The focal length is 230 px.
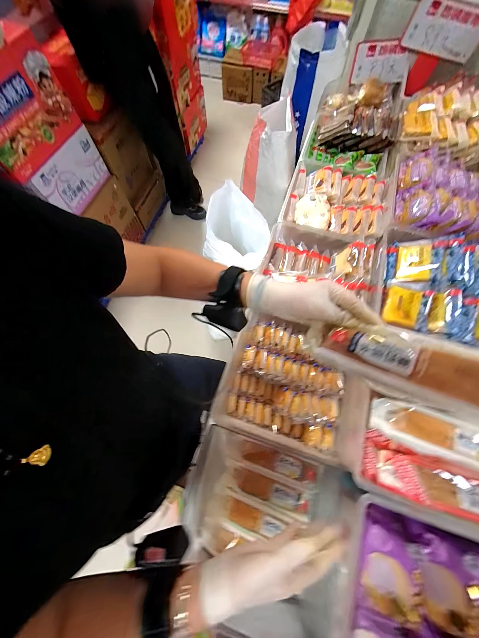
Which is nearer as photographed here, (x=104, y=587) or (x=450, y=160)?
(x=104, y=587)

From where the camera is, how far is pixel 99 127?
1.09 metres

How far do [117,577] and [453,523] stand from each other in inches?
19.86

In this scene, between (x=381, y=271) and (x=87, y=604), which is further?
(x=381, y=271)

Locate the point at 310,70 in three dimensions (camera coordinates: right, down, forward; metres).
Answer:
(0.322, -1.125, 1.027)

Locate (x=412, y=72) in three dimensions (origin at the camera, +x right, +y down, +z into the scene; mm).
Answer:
(706, -1007, 928)

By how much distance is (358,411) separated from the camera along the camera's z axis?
525mm

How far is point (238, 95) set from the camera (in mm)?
2135

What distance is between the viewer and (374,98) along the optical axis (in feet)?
3.05

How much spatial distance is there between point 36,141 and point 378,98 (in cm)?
136.1

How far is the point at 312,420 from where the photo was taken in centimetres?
53.7

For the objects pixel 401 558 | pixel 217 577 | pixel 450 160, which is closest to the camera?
pixel 217 577

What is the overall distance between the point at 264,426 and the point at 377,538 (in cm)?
28.0

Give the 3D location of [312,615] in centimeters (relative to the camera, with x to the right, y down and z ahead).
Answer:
(14.8, 60.8, 46.5)

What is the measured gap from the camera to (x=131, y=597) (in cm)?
27.1

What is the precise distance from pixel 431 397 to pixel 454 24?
140.9 cm

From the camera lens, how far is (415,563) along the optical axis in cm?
34.2

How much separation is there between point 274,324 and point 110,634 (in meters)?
0.55

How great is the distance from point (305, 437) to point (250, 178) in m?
1.17

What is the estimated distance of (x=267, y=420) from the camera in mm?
584

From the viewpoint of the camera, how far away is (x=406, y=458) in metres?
0.41

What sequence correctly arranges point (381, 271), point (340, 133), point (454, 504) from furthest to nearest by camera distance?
point (340, 133), point (381, 271), point (454, 504)

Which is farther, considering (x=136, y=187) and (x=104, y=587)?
(x=136, y=187)
